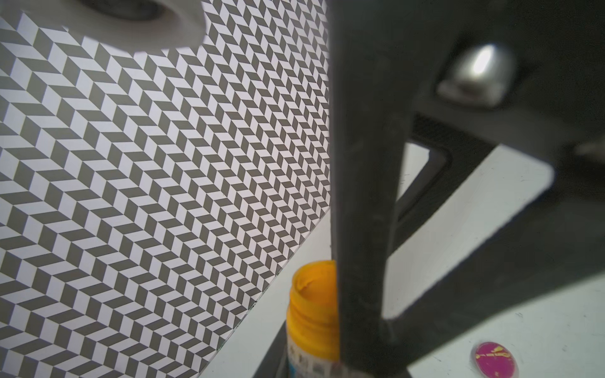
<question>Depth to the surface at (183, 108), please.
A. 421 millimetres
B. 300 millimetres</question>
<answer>A. 421 millimetres</answer>
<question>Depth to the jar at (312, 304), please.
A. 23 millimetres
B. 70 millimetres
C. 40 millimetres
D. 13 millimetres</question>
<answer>B. 70 millimetres</answer>
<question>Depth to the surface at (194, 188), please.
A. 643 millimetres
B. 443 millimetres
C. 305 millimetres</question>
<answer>B. 443 millimetres</answer>
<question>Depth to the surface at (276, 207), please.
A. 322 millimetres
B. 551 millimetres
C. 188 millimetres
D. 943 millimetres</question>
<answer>B. 551 millimetres</answer>
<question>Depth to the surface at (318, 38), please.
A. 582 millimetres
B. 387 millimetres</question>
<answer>A. 582 millimetres</answer>
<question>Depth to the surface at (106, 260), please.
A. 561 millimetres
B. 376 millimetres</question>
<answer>B. 376 millimetres</answer>
